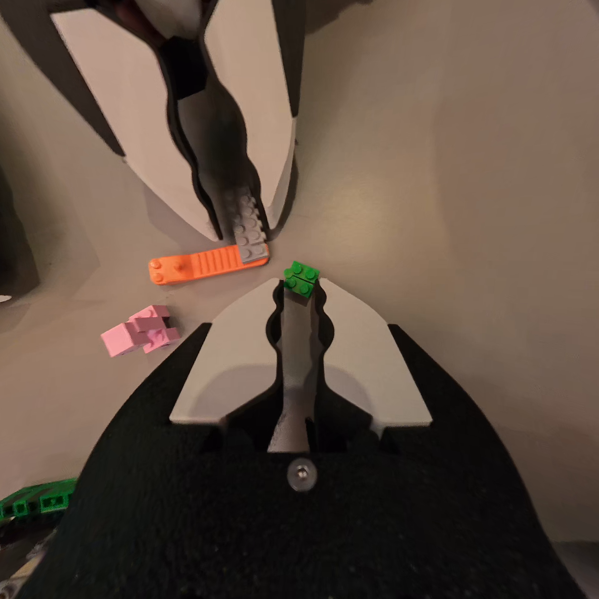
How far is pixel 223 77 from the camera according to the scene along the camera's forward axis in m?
0.096

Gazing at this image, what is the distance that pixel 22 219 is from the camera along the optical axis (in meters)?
0.172

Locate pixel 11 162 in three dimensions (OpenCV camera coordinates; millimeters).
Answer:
(-200, -95, 174)

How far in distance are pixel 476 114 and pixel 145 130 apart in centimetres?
18.0

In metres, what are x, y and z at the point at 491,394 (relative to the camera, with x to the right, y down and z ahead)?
(0.109, 0.054, 0.143)

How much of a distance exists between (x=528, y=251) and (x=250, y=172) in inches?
6.80

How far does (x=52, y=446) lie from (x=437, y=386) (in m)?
0.230

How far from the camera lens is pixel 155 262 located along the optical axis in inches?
5.96

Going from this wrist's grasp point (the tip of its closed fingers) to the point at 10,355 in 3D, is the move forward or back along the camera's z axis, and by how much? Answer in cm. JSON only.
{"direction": "forward", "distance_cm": 2.4}

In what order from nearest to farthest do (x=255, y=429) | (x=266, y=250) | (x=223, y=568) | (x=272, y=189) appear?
(x=223, y=568), (x=255, y=429), (x=272, y=189), (x=266, y=250)

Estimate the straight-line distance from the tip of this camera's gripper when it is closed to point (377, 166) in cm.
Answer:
8.8

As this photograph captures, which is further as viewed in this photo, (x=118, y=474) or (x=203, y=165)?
(x=203, y=165)

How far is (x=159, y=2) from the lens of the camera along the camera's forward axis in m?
0.099

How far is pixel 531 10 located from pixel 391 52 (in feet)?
0.276

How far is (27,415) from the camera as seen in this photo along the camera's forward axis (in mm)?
165

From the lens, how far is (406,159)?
0.503 feet

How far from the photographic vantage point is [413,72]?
0.155 m

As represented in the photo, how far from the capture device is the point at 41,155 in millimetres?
173

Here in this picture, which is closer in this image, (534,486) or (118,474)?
(118,474)

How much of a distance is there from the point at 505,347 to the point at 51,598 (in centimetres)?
18.9

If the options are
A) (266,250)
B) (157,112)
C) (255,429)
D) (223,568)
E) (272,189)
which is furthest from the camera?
(266,250)

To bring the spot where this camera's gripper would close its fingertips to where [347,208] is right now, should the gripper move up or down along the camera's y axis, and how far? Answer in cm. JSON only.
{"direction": "up", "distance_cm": 4.7}

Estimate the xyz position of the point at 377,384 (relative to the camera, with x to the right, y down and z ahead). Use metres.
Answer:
(0.023, 0.025, 0.072)

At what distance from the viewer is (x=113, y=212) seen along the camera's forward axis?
167mm

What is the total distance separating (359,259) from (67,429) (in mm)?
216

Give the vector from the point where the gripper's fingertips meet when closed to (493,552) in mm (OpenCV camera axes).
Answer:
(31, 50, -103)

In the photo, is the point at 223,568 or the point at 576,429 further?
the point at 576,429
